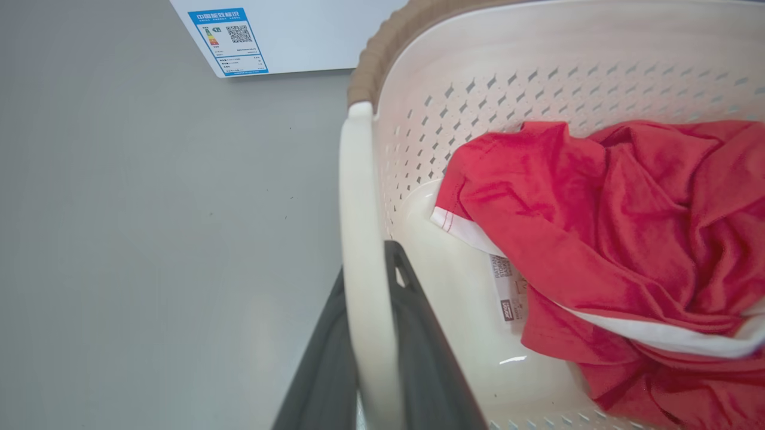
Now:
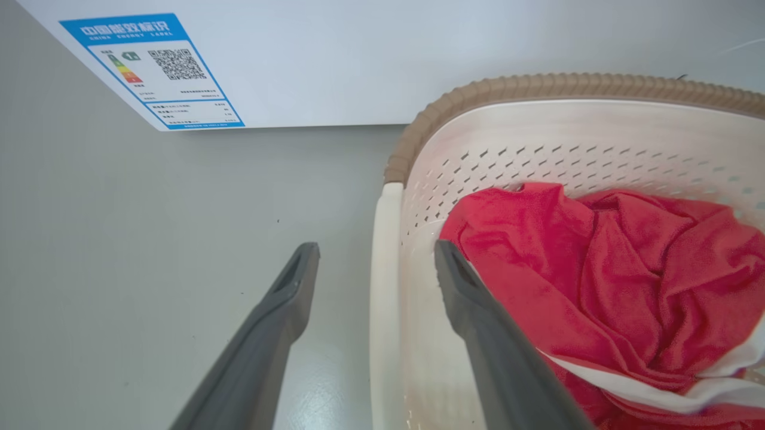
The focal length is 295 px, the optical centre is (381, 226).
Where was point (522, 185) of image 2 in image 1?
[521, 125]
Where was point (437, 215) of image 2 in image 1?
[431, 174]
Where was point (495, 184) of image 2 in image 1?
[490, 129]
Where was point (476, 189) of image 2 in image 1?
[469, 137]
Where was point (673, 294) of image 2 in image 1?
[706, 225]
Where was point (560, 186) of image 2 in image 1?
[564, 124]
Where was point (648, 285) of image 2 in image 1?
[675, 220]
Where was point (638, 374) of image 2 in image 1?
[676, 320]
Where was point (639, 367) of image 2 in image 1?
[677, 312]
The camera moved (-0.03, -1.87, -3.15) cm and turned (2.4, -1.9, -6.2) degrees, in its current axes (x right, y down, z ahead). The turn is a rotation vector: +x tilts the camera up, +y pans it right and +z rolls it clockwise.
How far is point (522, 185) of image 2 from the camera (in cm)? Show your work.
Match in image 1: (521, 125)
Lens distortion: small
With the camera's turn undone = (521, 125) rotated by (-2.4, 1.9, 6.2) degrees = (541, 153)
Shift in y = 153 - 185 = -32 px
Pixels from centre = 153 - 226 = -73 px
Depth = (focal length × move down - pixels from centre × move ahead) / shift = (295 × (-1.87) - (-73) × (-3.15)) / (-32) = (-551.65 - 229.95) / (-32) = -781.6 / (-32) = 24.4 cm
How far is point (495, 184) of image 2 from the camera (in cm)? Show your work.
Match in image 1: (490, 129)
Lens distortion: small
With the camera's turn undone = (490, 129) rotated by (-2.4, 1.9, 6.2) degrees = (509, 154)
Shift in y = 154 - 184 = -30 px
Pixels from centre = 154 - 226 = -72 px
Depth = (focal length × move down - pixels from centre × move ahead) / shift = (295 × (-1.87) - (-72) × (-3.15)) / (-30) = (-551.65 - 226.8) / (-30) = -778.45 / (-30) = 25.9 cm
